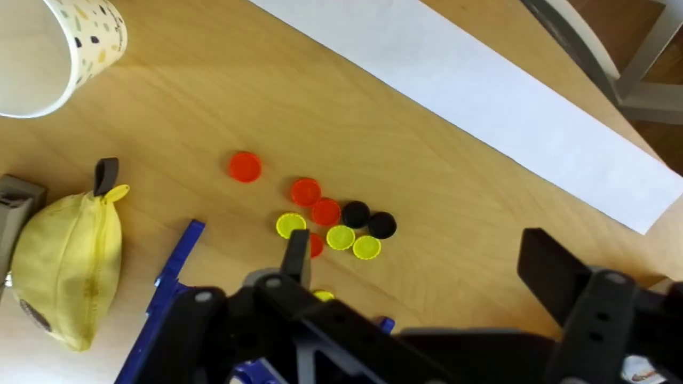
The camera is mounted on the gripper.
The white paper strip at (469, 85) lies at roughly 37 cm from the camera.
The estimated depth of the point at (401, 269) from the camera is 46 cm.
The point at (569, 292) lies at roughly 13 cm from the camera.
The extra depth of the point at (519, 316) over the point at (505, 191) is 8 cm.
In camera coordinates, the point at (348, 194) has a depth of 42 cm.
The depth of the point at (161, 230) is 42 cm.
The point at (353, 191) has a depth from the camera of 42 cm.
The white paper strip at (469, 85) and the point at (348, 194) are 16 cm apart.
